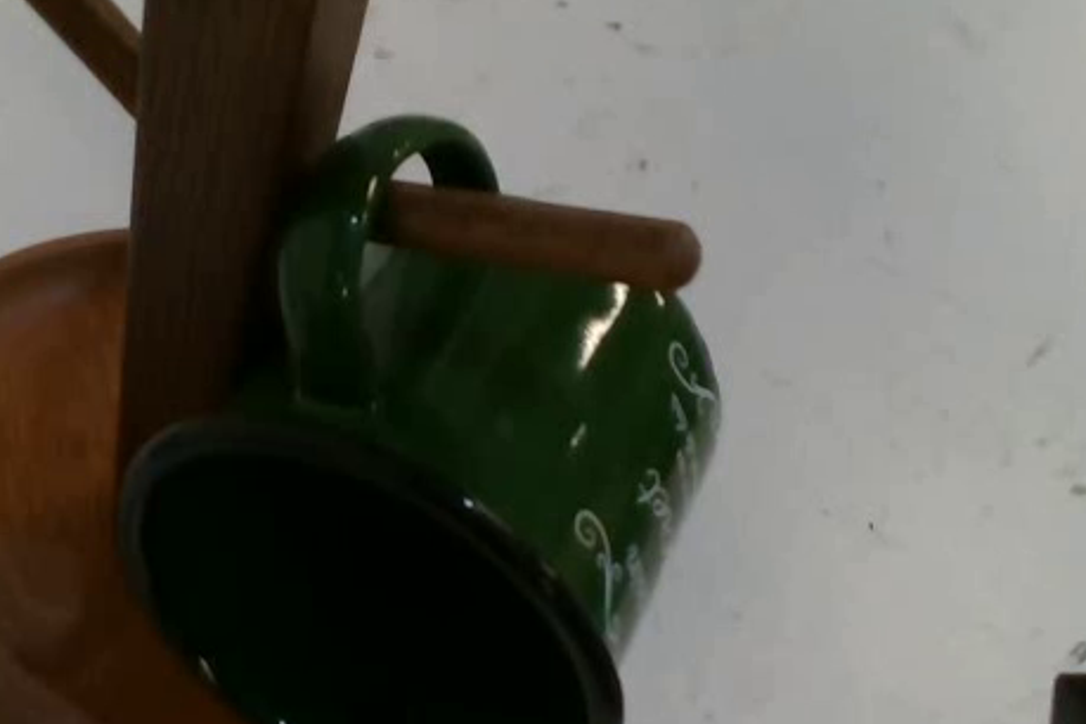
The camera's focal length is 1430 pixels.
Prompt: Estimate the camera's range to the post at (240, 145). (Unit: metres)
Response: Approx. 0.197m.

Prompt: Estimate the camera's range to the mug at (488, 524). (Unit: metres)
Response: Approx. 0.203m.

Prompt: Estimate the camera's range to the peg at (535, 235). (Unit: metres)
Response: Approx. 0.193m.

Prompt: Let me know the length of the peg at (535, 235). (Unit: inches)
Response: Approx. 1.8in.

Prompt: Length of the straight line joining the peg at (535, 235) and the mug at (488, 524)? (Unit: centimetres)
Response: Approx. 4.1cm.

